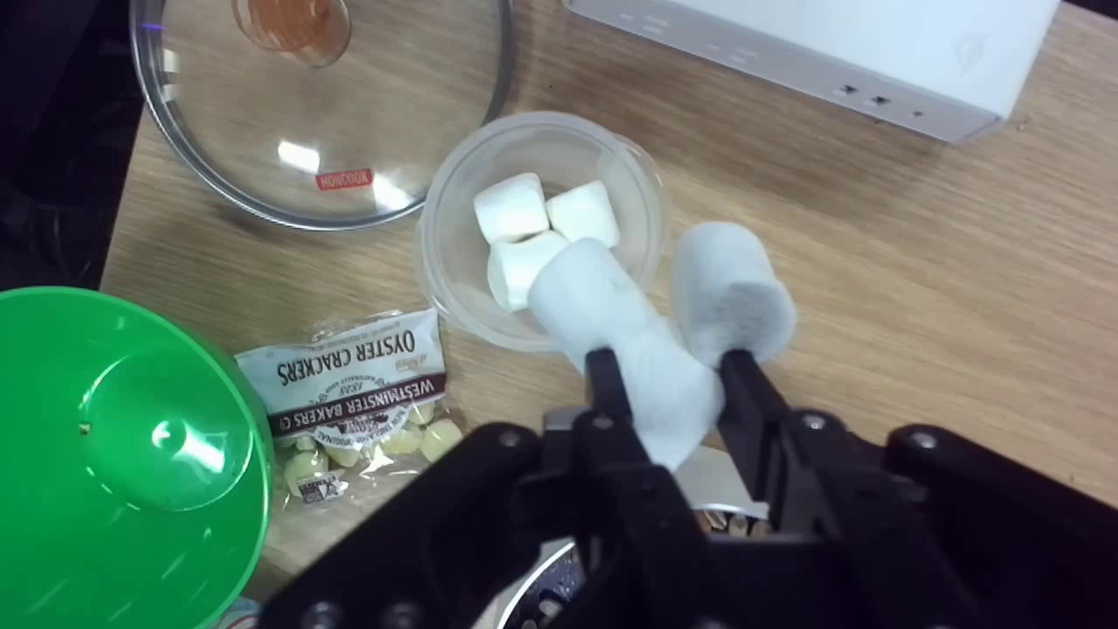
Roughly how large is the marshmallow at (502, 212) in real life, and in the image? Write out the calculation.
Physical size ≈ 2.7 cm
Opposite edges: (477, 222), (544, 198)
Size in the image = √((544 - 477)² + (222 - 198)²) = 71 px
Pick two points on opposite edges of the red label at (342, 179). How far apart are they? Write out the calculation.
Physical size ≈ 2.5 cm
Opposite edges: (317, 183), (372, 176)
Size in the image = √((372 - 317)² + (183 - 176)²) = 55 px
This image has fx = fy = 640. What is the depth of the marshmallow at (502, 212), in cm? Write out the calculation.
Depth = focal length × physical size / size in the image = 640 × 2.7 / 71 = 24.3 cm
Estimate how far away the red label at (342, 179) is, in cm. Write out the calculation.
Depth = focal length × physical size / size in the image = 640 × 2.5 / 55 = 29.1 cm
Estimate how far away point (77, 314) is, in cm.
26.3
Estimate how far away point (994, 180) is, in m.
0.30
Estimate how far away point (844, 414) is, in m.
0.31
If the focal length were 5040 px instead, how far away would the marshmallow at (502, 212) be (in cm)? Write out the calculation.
Depth = focal length × physical size / size in the image = 5040 × 2.7 / 71 = 191.7 cm
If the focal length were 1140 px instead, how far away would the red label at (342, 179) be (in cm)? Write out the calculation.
Depth = focal length × physical size / size in the image = 1140 × 2.5 / 55 = 51.8 cm
